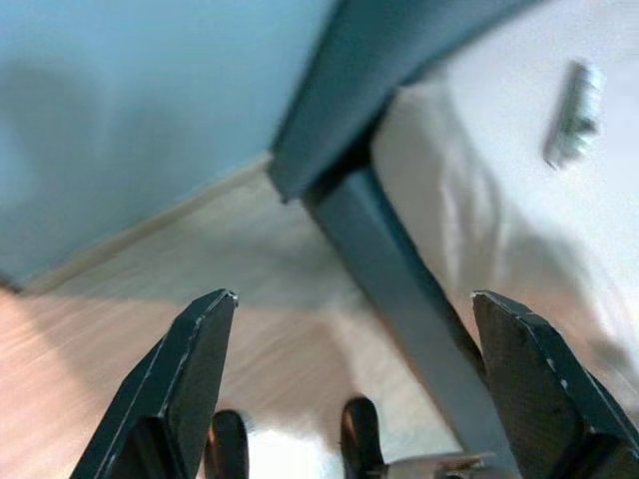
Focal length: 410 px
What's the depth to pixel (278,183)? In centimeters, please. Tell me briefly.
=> Around 79.9 centimeters.
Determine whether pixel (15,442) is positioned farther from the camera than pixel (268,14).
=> Yes.
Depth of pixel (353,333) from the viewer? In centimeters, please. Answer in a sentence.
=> Pixel (353,333) sits about 79.4 centimeters away.
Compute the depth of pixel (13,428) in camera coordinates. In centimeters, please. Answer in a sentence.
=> I'd say 56.5 centimeters.
